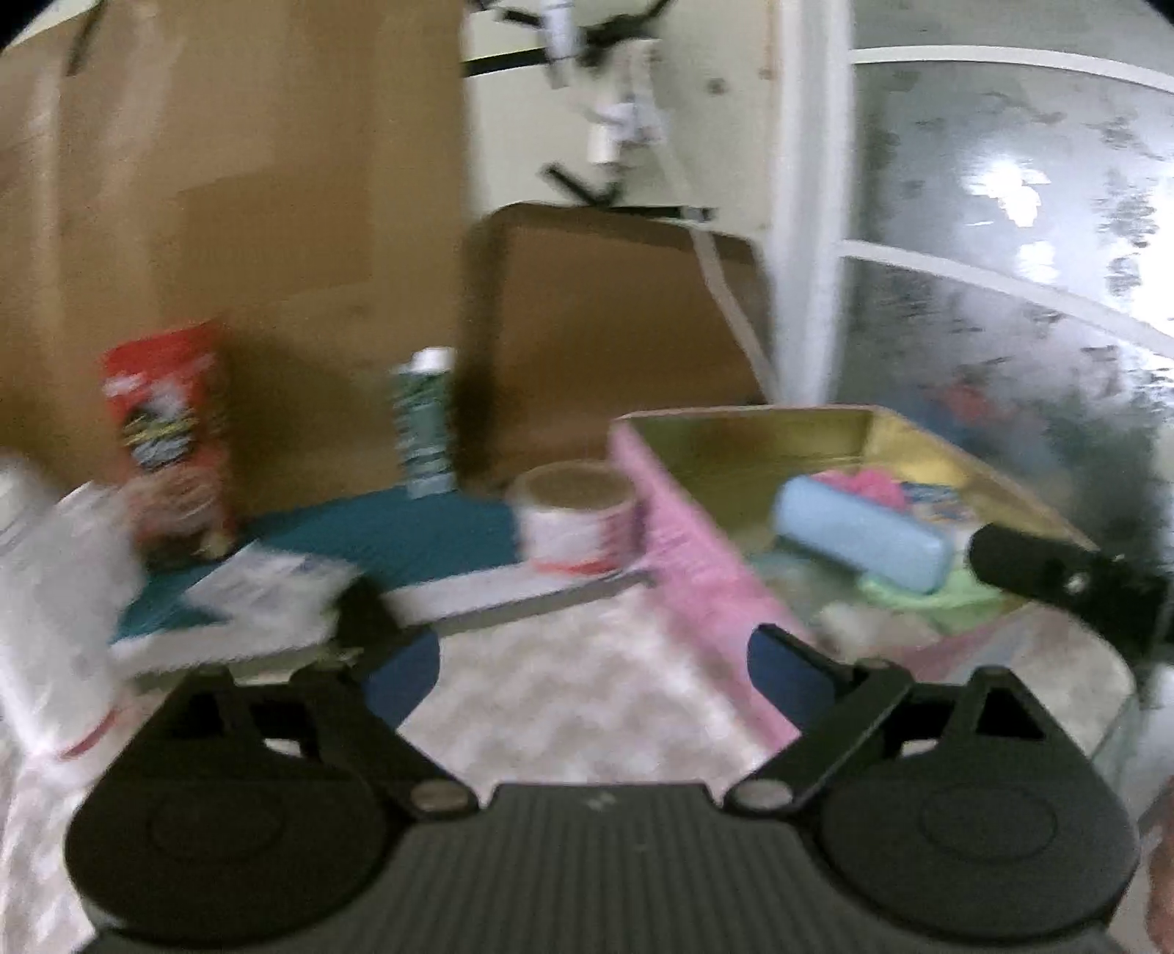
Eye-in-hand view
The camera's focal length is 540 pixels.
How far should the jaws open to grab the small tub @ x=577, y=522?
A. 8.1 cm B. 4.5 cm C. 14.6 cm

A

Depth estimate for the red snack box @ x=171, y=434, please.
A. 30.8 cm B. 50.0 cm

A

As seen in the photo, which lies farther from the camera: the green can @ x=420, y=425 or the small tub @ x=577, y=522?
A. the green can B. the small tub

A

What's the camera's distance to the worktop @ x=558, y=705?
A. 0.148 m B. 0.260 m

B

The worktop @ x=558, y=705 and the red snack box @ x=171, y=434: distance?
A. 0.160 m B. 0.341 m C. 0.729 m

B

